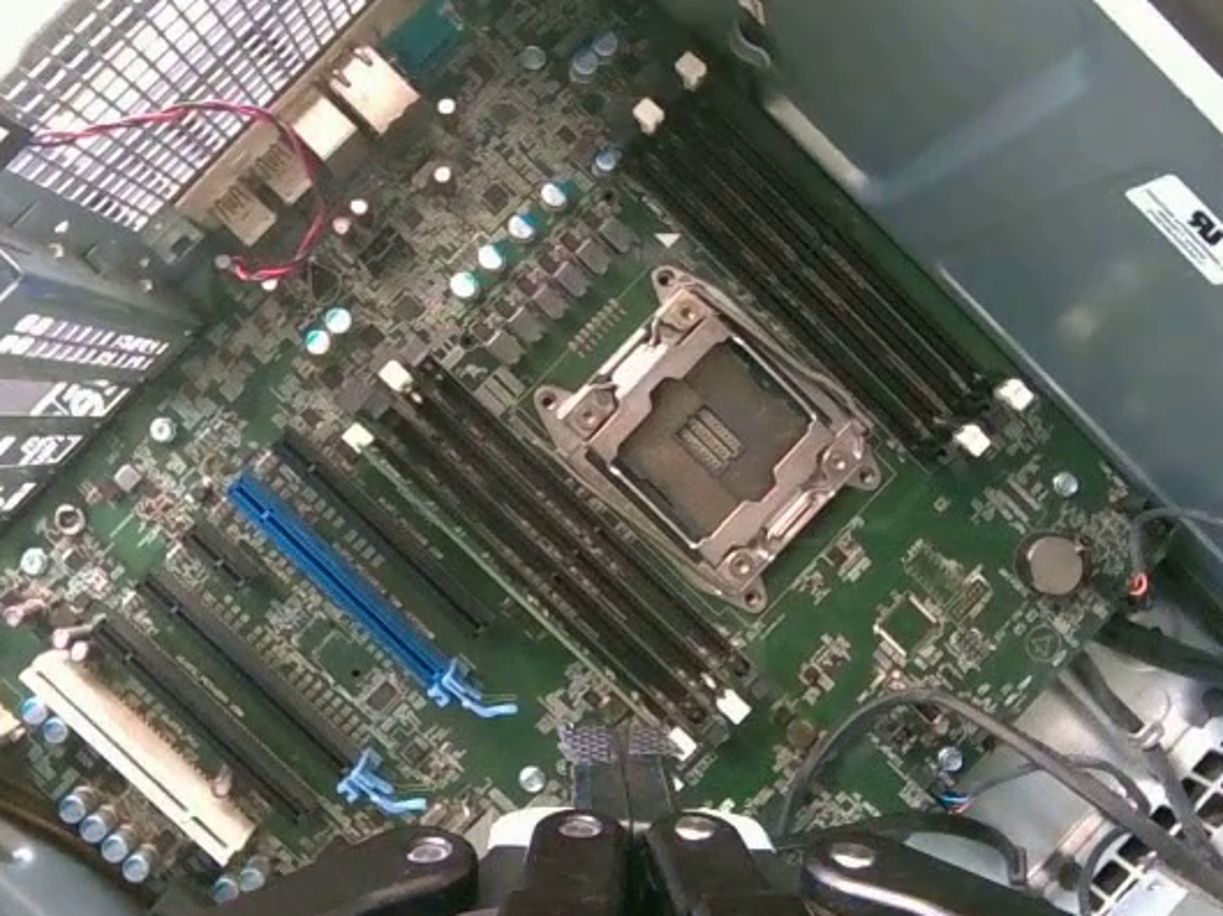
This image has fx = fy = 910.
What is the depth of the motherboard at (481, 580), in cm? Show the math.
Physical size ≈ 32.0 cm
Edge pixels: (165, 888), (861, 213)
Apparent size = √((861 - 165)² + (888 - 213)²) = 970 px
Depth = focal length × physical size / apparent size = 910 × 32.0 / 970 = 30.0 cm
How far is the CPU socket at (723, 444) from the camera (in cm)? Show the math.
Physical size ≈ 8.4 cm
Edge pixels: (620, 348), (805, 522)
Apparent size = √((805 - 620)² + (522 - 348)²) = 254 px
Depth = focal length × physical size / apparent size = 910 × 8.4 / 254 = 30.1 cm
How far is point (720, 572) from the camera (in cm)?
29.9
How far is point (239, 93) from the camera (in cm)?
24.6
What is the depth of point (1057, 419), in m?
0.31
